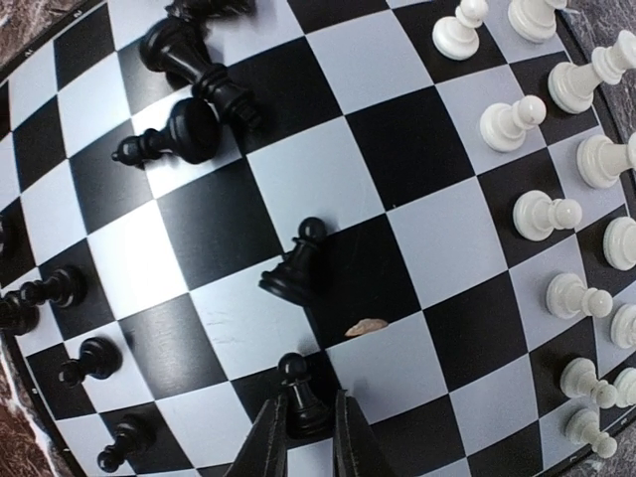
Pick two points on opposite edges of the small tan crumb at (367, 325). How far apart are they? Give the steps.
Physical span ≈ 1.3 cm
Endpoints: (345, 333), (385, 320)
Span in the image = √((385 − 345)² + (333 − 320)²) = 42 px
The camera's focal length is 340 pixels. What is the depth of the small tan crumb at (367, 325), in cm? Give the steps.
Depth = focal length × physical span ÷ span in the image = 340 × 1.3 ÷ 42 = 10.5 cm
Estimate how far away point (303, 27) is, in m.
0.097
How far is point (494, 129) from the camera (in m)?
0.090
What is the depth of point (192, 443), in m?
0.104
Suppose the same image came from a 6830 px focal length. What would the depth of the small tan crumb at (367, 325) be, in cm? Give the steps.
Depth = focal length × physical span ÷ span in the image = 6830 × 1.3 ÷ 42 = 211.4 cm
